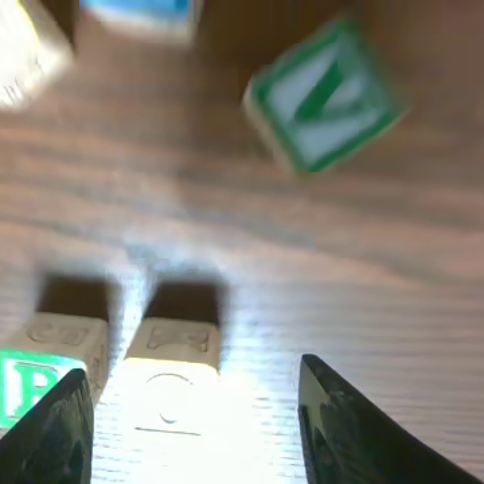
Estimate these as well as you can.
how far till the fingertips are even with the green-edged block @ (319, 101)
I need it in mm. ~46 mm
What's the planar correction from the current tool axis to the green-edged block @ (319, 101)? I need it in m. Right: 0.035 m and up: 0.057 m
